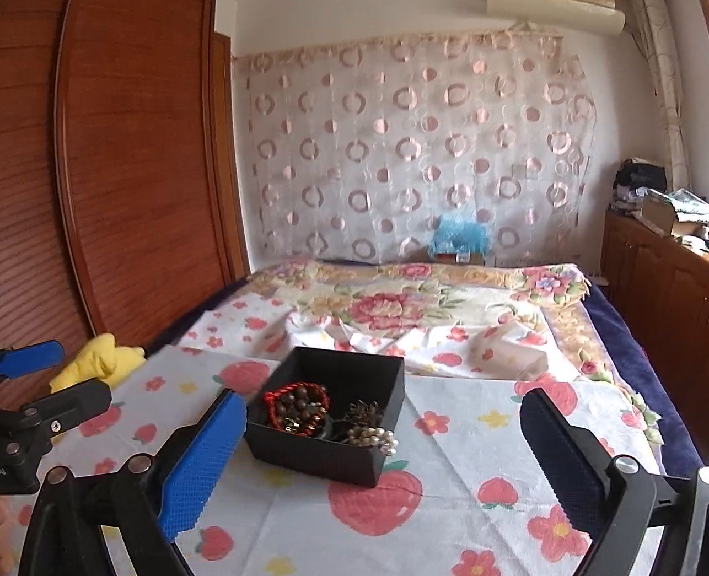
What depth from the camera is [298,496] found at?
254 mm

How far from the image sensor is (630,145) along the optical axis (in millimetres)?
1481

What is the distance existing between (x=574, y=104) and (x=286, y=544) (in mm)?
2304

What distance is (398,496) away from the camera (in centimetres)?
24.4

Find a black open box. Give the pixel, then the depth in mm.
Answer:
[330, 459], 252 mm

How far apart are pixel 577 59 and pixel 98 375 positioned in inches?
102.55

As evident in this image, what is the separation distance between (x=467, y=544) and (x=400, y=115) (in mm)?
2099

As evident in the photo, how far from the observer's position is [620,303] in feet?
5.01

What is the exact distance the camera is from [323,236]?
229.2 cm

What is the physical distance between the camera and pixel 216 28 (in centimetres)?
170.9

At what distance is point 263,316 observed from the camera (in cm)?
113.6

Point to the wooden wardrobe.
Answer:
(109,147)

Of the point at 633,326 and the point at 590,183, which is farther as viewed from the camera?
the point at 590,183

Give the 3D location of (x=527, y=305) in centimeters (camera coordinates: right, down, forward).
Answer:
(61.7, 6.1, 110.5)

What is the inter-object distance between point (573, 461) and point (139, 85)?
4.298 feet

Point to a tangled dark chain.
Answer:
(366, 415)

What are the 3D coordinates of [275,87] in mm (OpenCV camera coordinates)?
(-560, -1355, 1972)

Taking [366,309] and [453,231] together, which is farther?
[453,231]

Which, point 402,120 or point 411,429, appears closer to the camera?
point 411,429

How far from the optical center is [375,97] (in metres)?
1.86

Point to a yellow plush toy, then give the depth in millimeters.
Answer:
[101, 360], 563 millimeters
